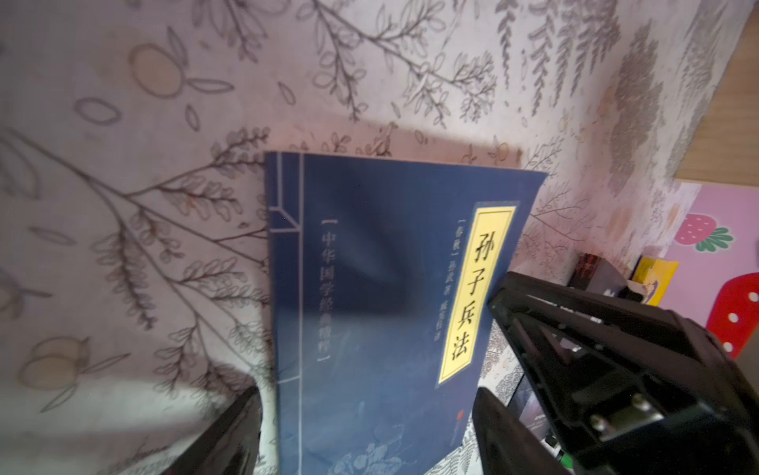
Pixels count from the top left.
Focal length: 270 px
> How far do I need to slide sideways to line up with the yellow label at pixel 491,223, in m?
It's 0.060 m right.
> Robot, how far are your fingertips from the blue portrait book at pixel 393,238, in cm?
Roughly 5.4 cm.
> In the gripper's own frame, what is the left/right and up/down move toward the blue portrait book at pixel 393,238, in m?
The gripper should go 0.009 m right and 0.045 m up.
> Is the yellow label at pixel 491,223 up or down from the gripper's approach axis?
To aim directly at the yellow label at pixel 491,223, the end effector must shift, in its own frame, up.
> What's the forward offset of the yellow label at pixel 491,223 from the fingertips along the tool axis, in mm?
That'd be 60 mm.
